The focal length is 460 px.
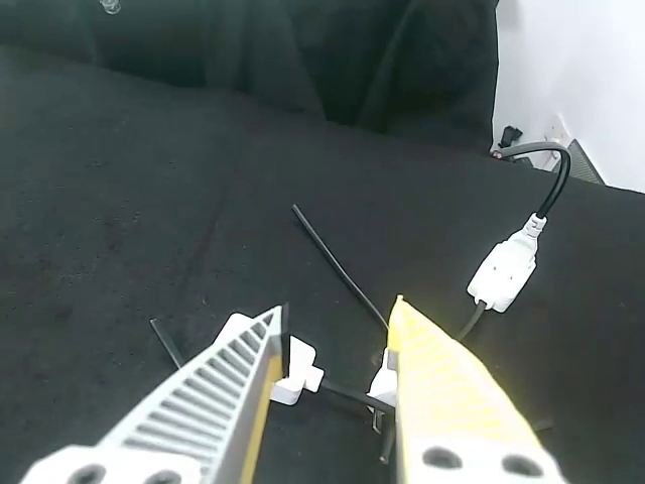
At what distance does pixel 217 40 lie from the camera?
0.436 meters

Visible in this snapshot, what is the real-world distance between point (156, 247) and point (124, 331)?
62 millimetres

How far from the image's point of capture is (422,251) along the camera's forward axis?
33.3 cm

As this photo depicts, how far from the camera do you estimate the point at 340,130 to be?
43.1 centimetres

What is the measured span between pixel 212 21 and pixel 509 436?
1.425 feet

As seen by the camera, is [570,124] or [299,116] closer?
[299,116]

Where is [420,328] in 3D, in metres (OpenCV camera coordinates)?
(0.028, 0.024, 0.120)

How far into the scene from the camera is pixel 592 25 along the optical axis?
1246 mm

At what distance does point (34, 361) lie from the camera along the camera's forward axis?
0.225 meters

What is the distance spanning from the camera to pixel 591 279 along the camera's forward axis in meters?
0.346

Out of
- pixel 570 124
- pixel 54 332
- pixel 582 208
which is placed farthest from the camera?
pixel 570 124

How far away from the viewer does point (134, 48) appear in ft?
1.431

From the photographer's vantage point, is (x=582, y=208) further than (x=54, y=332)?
Yes

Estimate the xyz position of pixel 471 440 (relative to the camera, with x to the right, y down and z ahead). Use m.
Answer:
(0.027, 0.035, 0.079)

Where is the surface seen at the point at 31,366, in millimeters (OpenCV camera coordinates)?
(-136, 63, 223)

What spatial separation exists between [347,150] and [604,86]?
3.550 feet

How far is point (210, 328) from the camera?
0.839 ft

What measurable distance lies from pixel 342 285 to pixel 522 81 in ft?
4.917

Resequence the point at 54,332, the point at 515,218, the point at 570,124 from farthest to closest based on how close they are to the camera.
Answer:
the point at 570,124 → the point at 515,218 → the point at 54,332

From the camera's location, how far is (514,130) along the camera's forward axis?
4.863 ft

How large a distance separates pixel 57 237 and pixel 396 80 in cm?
34.5

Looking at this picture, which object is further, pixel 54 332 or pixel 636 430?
pixel 636 430

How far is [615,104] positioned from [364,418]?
1208 millimetres
